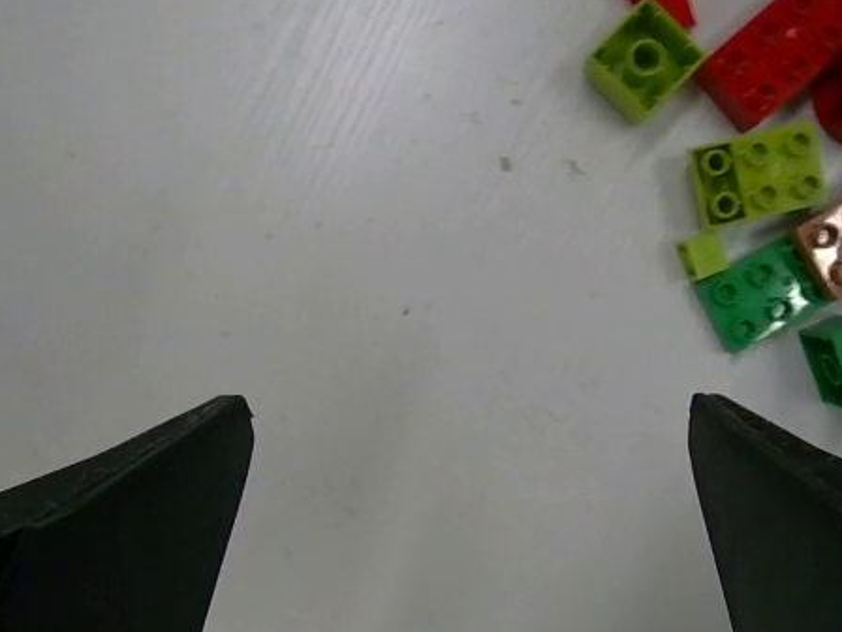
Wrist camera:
<question>Could you tell me whether the green brick at pixel (649, 57) would fit into a gap 6 centimeters wide? Reply YES or NO.</question>
<answer>YES.</answer>
<question>distance from the green brick at pixel (649, 57) to the small red studded plastic brick at pixel (824, 10), in cm? Round it.</question>
<answer>7 centimeters.</answer>
<question>distance from camera to the small red studded plastic brick at pixel (824, 10), in cm? Round it.</question>
<answer>27 centimeters.</answer>
